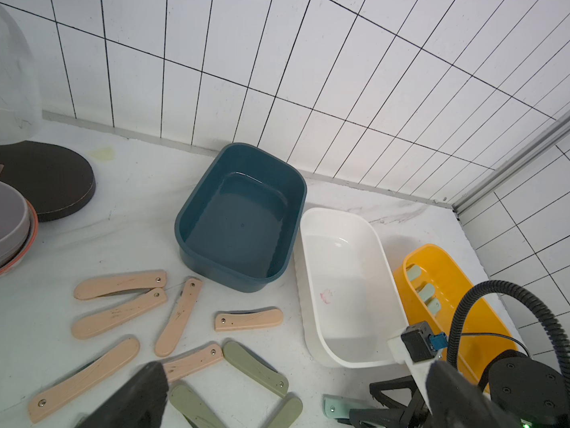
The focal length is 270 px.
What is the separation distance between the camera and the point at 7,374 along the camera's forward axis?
0.874 feet

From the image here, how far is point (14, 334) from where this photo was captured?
28.5cm

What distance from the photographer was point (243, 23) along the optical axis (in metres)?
0.416

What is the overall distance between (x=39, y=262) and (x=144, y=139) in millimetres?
256

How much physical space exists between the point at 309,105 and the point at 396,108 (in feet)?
0.604

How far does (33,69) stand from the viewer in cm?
21.7

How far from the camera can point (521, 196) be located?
2.297 feet

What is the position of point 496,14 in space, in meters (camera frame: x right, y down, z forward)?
(0.350, -0.310, 0.447)

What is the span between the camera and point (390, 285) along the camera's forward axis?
45.1cm

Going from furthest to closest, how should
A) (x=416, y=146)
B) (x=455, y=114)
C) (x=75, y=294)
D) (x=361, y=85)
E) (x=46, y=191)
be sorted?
(x=416, y=146)
(x=455, y=114)
(x=361, y=85)
(x=46, y=191)
(x=75, y=294)

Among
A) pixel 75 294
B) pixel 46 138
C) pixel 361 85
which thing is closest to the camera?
pixel 75 294

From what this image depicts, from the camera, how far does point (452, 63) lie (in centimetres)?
50.0

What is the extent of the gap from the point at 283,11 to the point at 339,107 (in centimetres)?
19.1

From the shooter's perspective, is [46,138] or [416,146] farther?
[416,146]

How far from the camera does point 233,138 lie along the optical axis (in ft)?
1.854

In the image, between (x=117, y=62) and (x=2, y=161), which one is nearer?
(x=2, y=161)

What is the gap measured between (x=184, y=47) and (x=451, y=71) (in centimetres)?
47.9

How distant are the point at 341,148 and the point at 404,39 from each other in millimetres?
221

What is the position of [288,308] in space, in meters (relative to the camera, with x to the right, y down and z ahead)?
(0.007, 0.138, 0.418)

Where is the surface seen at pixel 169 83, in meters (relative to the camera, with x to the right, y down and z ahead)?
(-0.196, -0.206, 0.468)

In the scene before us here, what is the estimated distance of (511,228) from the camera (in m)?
0.708

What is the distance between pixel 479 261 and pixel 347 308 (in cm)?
47.4
